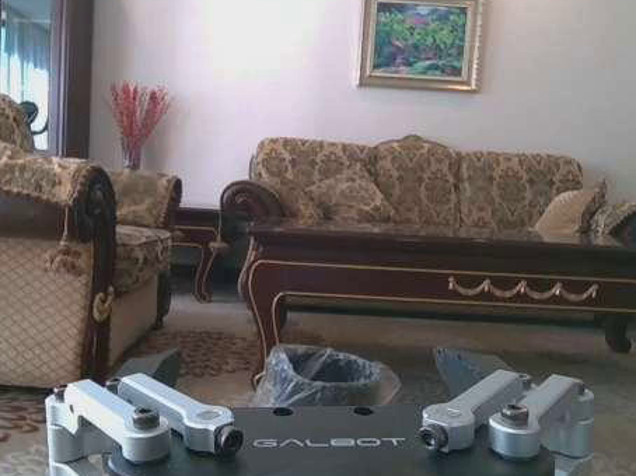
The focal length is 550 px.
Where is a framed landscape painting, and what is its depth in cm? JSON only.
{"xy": [422, 32], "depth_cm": 361.9}
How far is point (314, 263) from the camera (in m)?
1.66
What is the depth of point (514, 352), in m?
2.29
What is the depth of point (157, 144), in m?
3.71
